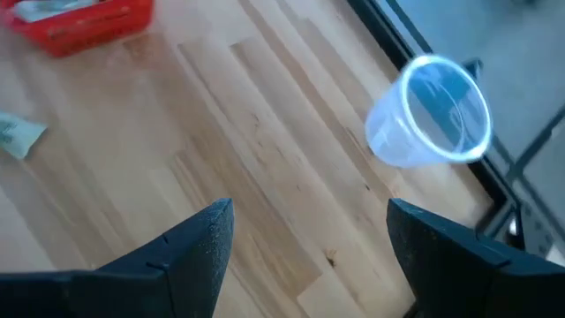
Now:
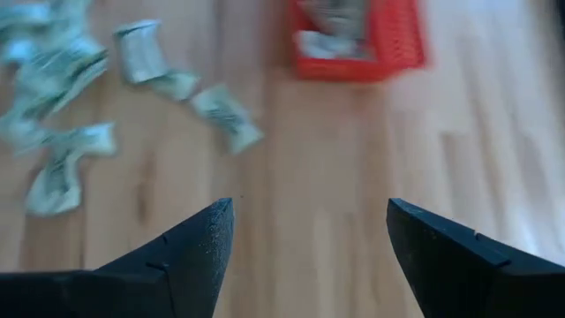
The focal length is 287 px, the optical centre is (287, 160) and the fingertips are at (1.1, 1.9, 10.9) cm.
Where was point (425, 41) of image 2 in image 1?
out of view
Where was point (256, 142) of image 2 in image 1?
[42, 135]
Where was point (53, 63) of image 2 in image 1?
out of view
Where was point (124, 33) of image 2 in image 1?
out of view
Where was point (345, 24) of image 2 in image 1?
out of view
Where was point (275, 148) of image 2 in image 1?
[70, 132]
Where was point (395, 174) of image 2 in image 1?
[209, 103]
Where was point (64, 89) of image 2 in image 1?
out of view
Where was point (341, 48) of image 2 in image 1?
[78, 4]
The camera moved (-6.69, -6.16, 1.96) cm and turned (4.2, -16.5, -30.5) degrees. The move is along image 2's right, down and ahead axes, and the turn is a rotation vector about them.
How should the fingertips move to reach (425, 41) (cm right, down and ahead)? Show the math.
In image 1: out of view, so can't triangulate
Depth by eye: about 24.2 cm
Right of the camera: about 11.8 cm
Down from the camera: about -10.1 cm
Offset = (right, down, depth) - fingertips = (11.8, -10.1, 24.2) - (1.1, 1.9, 10.9) = (10.7, -12.0, 13.3) cm
Between the fingers? no
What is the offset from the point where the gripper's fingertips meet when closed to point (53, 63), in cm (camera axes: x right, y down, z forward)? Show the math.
In image 1: out of view, so can't triangulate
Depth by eye: about 21.9 cm
Right of the camera: about -18.1 cm
Down from the camera: about -7.5 cm
Offset = (right, down, depth) - fingertips = (-18.1, -7.5, 21.9) - (1.1, 1.9, 10.9) = (-19.2, -9.4, 11.0) cm
Between the fingers? no
